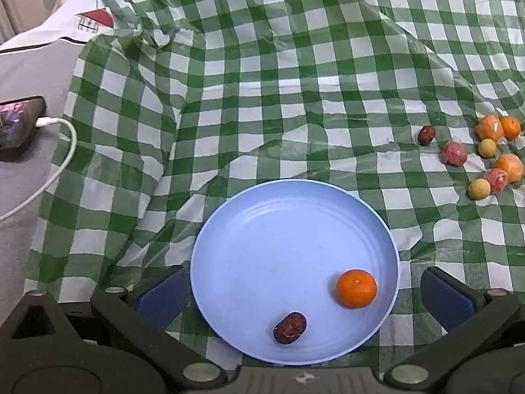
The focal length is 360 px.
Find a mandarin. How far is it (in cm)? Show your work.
Pixel: (357, 288)
Edges: (336, 283), (376, 296)
Apparent span = √((376 − 336)² + (296 − 283)²) = 42 px
Real span ≈ 3.8 cm
Distance from the camera = focal length × real span ÷ apparent span = 360 × 3.8 ÷ 42 = 32.6 cm
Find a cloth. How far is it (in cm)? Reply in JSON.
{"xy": [319, 32], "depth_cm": 52.5}
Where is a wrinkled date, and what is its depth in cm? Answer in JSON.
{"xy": [290, 327], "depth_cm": 28.4}
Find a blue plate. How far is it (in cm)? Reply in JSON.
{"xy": [271, 227], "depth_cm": 36.6}
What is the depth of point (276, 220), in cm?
37.1
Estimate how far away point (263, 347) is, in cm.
28.3
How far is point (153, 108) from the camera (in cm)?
42.5
